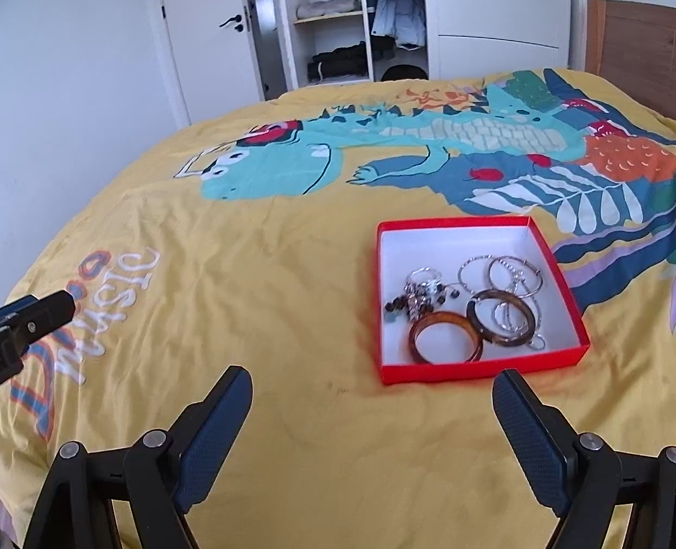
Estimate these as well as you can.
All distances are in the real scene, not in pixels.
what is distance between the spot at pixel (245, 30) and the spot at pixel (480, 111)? 1489 millimeters
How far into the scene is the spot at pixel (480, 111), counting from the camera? 791 millimeters
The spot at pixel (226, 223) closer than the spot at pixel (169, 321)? no
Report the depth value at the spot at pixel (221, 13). 1446 millimeters
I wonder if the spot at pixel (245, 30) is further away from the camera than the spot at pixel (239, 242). yes
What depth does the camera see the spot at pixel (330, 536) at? 199 millimeters
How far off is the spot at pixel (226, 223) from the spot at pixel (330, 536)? 486 millimeters
